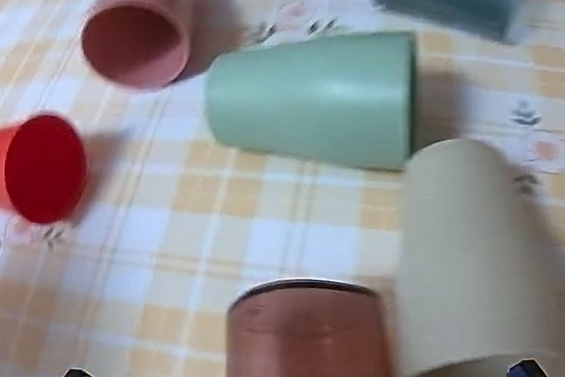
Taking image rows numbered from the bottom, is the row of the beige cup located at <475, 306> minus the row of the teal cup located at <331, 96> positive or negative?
Negative
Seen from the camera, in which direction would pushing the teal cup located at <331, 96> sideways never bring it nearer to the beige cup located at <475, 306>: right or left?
Left
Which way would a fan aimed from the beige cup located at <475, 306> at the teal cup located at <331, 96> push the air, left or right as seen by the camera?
Left
